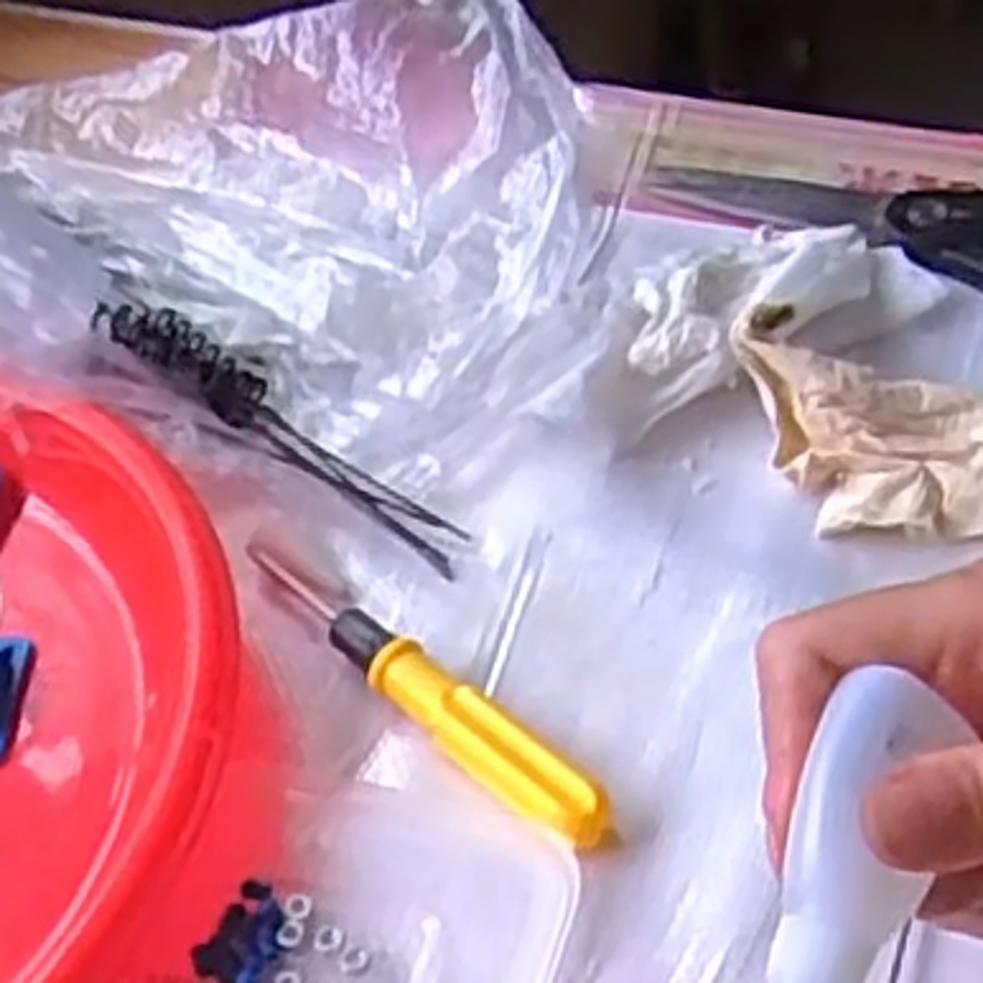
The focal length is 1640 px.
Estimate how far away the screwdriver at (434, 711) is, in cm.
44.7
